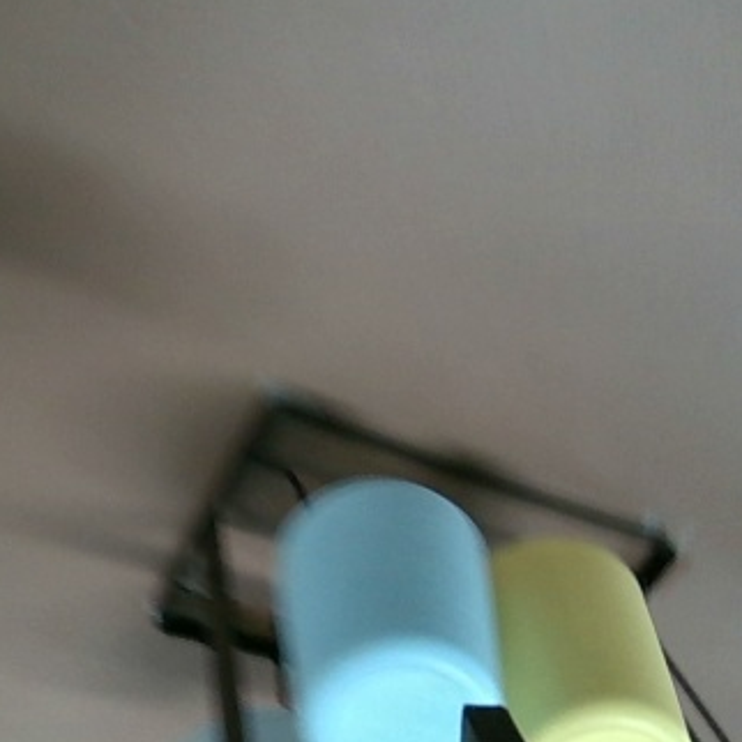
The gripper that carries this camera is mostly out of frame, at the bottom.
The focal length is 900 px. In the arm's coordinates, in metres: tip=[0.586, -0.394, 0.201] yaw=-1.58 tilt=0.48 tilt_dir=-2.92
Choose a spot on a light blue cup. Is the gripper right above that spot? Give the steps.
Light blue cup: pixel (385, 621)
Spot straight below the gripper: (161, 258)
Offset right in the image ≈ 0.055 m
Offset up in the image ≈ -0.051 m
Image right, in the arm's axes = (cos(yaw), sin(yaw)) = (cos(-1.58), sin(-1.58)) = (-0.009, -1.000)
Image up, in the arm's axes = (-sin(yaw), cos(yaw)) = (1.000, -0.009)
Move = offset right × image right + offset up × image up = 0.055 × (-0.009, -1.000) + (-0.051) × (1.000, -0.009) = (-0.051, -0.055) m
Goal = tip + move = (0.586, -0.394) + (-0.051, -0.055) = (0.535, -0.449) m
Length of the move = √((-0.051)² + (-0.055)²) = 0.075 m
Lined up (within 0.02 m)? 0.075 ≥ 0.02, so no
